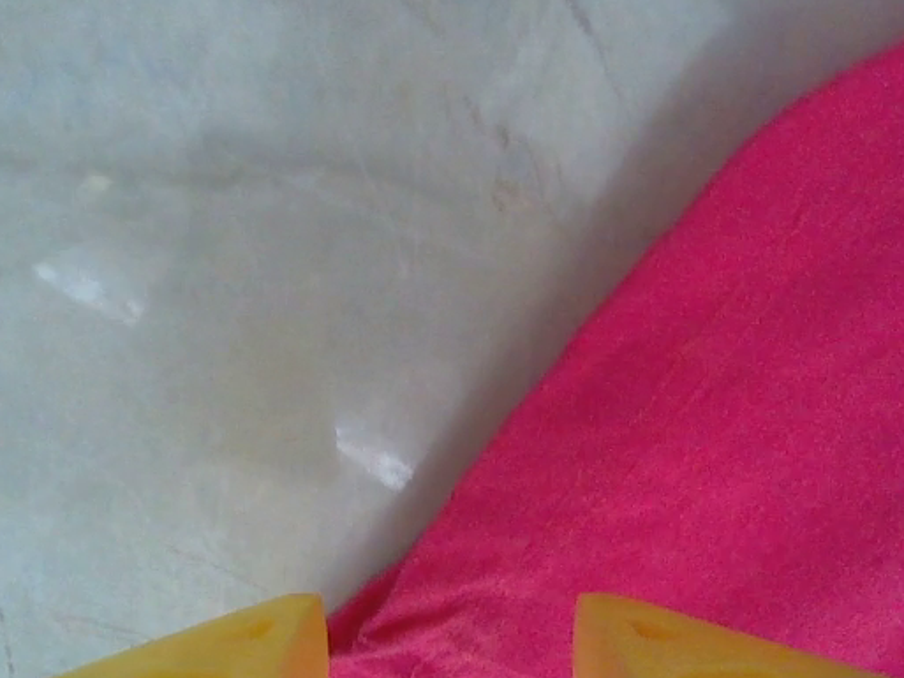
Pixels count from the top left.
**Question:** How far is the red cloth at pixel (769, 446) in front of your fingers, counting only the direction they point?
**Answer:** Roughly 0.8 inches.

**Question:** Does the end effector need a leftward or rightward shift to align with the red cloth?
**Answer:** Right.

**Question:** From the wrist camera's point of view, how high or low is the red cloth relative to the gripper's aim?
**Answer:** 0.6 inches up.

